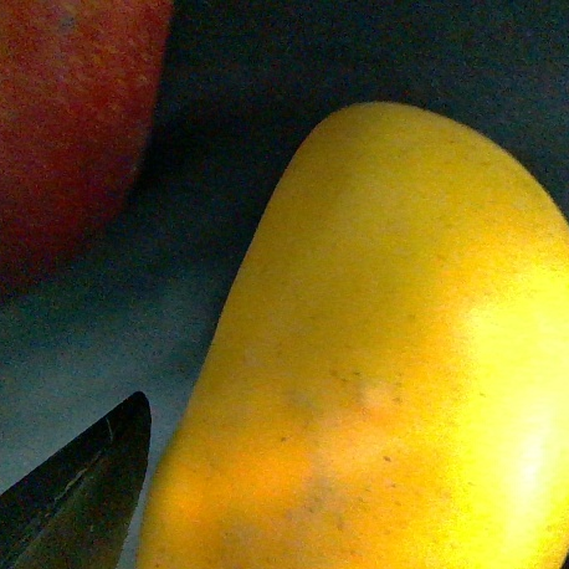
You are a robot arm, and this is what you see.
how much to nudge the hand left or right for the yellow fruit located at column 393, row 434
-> right: 2mm
